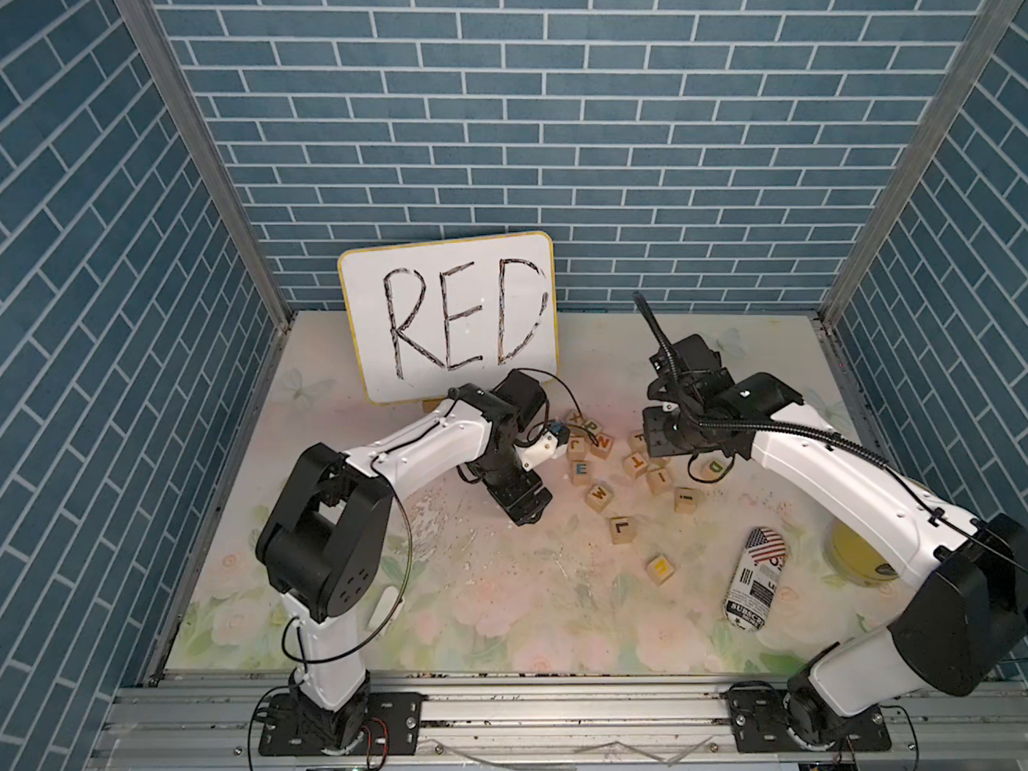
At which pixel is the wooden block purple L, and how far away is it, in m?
(622, 530), 0.897 m
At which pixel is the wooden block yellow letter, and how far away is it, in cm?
(659, 569), 85.8 cm
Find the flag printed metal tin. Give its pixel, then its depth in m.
(765, 552), 0.876 m
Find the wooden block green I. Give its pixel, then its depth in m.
(686, 497), 0.937 m
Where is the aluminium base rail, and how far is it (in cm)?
(491, 749), 74.4 cm
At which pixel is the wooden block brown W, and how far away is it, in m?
(599, 495), 0.937 m
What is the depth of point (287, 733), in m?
0.742
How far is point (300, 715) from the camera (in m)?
0.694
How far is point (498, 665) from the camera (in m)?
0.804
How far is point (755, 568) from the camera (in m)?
0.857
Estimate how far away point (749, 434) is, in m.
0.572
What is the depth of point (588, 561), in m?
0.897
